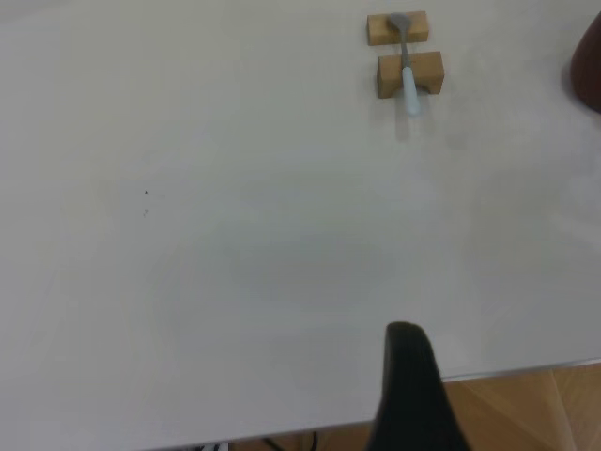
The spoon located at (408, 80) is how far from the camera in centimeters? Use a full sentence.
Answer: The distance between the camera and the spoon located at (408, 80) comes out to 54.5 centimeters.
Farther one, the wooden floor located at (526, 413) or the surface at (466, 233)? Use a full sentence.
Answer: From the camera's viewpoint, the farther of the wooden floor located at (526, 413) and the surface at (466, 233) is the wooden floor located at (526, 413).
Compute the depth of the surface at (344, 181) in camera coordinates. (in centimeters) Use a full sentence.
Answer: The surface at (344, 181) lies at roughly 54.1 centimeters from the camera.
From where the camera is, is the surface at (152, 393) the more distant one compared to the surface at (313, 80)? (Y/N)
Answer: N
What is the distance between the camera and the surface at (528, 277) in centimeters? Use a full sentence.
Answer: The camera sees the surface at (528, 277) at a depth of 48.8 centimeters.
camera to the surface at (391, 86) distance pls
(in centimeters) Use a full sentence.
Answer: The distance from the camera to the surface at (391, 86) is 56.5 centimeters.
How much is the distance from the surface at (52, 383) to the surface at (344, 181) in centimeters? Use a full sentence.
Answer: Between the surface at (52, 383) and the surface at (344, 181), the distance is 30.6 centimeters.
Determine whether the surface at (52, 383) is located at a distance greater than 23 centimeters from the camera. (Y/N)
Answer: Y
